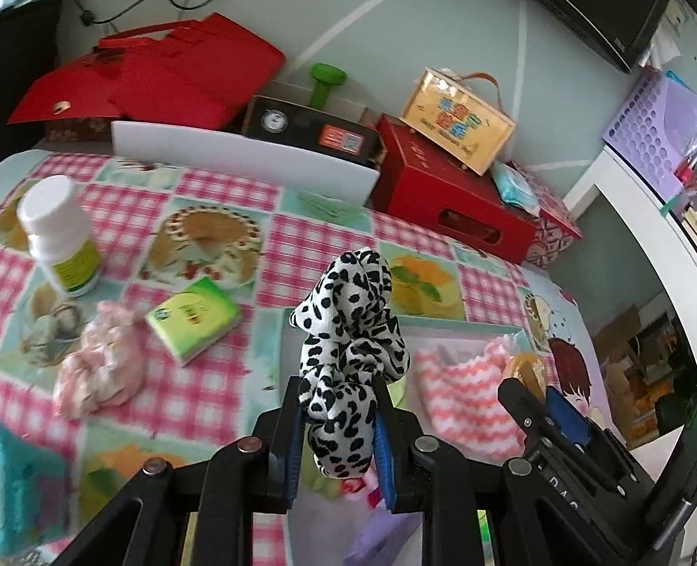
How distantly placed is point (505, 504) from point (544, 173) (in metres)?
0.90

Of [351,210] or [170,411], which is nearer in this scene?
[170,411]

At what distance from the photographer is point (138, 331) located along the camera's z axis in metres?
0.20

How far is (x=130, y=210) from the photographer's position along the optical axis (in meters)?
0.27

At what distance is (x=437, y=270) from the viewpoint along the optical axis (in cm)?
38.3

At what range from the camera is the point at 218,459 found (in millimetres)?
66

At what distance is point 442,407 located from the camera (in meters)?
0.24

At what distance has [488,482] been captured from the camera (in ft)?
0.21

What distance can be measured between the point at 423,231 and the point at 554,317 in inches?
10.51

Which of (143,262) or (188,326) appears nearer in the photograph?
(188,326)

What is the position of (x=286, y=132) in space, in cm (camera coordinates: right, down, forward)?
(-7.9, -19.9, 37.1)

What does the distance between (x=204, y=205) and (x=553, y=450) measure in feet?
1.19

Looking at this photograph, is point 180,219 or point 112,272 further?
point 180,219

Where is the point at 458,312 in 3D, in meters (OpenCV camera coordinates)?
(0.131, 0.034, 0.355)

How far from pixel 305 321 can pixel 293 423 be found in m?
0.04

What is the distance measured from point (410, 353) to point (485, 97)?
62.1cm

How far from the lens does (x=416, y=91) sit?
1.679 ft

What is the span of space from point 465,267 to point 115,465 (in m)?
0.45

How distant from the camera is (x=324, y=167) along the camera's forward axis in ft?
1.33

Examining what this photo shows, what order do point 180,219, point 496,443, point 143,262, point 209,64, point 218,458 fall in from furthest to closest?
point 209,64, point 180,219, point 143,262, point 496,443, point 218,458

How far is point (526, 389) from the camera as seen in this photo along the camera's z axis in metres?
0.16

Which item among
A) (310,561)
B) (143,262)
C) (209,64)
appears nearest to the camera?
(310,561)

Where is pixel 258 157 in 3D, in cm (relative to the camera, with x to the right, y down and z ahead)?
(-11.9, -17.1, 38.3)
